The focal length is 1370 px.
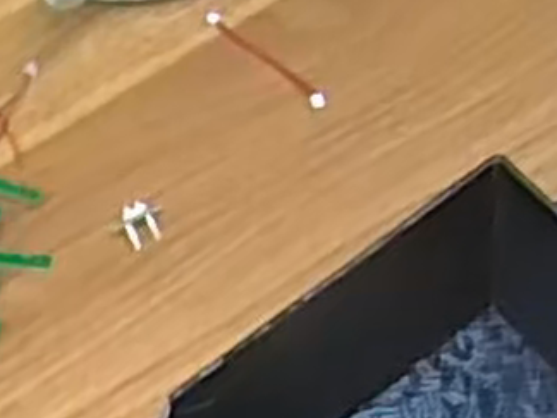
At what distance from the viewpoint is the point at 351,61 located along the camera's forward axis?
46.2cm

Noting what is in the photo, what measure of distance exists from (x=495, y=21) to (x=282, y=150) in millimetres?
90

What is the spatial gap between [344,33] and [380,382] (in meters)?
0.12

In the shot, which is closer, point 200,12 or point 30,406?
point 30,406

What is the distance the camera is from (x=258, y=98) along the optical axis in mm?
458

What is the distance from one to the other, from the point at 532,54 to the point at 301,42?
79 millimetres

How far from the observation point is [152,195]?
442 mm

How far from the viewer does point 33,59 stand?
1.573 feet

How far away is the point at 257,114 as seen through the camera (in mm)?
456

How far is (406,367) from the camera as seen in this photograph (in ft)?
1.38

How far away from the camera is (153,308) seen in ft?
1.38

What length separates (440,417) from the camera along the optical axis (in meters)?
0.41

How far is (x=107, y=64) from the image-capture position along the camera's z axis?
1.556 ft

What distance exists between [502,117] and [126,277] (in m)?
0.13

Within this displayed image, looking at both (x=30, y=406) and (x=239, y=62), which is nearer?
(x=30, y=406)

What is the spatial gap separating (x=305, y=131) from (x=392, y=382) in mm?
88

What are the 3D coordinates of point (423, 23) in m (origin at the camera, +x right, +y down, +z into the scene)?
(0.050, -0.064, 0.471)

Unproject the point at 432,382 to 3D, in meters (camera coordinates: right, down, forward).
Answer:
(0.047, 0.053, 0.417)

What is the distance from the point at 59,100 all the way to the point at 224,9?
66 mm

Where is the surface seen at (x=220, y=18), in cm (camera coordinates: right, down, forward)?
(-2.0, -6.7, 47.8)
